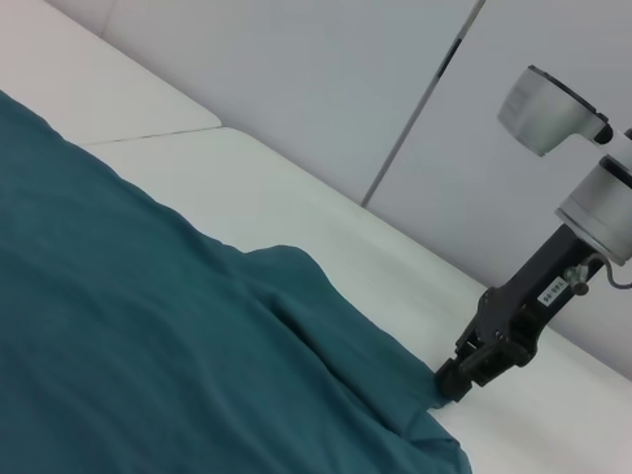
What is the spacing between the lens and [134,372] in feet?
1.377

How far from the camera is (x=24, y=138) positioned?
600mm

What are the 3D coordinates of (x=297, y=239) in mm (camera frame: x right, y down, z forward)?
(-16, 2, 695)

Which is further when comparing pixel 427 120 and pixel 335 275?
pixel 427 120

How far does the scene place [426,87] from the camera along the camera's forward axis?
0.815 m

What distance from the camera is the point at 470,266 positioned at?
83.9cm

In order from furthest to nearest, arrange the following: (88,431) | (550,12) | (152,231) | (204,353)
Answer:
1. (550,12)
2. (152,231)
3. (204,353)
4. (88,431)

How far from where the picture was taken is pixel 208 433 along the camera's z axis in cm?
40.5

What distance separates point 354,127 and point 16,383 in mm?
548

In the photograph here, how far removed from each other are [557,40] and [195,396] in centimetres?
52.2

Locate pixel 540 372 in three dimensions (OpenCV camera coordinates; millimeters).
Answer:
(196, 118, 703)

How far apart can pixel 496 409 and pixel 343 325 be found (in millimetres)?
134

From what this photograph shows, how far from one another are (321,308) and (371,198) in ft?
0.979

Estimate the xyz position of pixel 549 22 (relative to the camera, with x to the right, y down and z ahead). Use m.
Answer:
(0.220, -0.202, 0.761)

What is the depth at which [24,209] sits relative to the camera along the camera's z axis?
0.509m

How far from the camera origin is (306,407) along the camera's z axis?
1.541 feet

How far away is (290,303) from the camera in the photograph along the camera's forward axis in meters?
0.549

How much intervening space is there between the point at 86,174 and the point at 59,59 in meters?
0.256

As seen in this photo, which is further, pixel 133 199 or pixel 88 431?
pixel 133 199

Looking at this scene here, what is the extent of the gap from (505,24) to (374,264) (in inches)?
10.52

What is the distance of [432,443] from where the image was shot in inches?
19.54

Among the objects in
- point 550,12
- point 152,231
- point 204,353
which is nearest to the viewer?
point 204,353
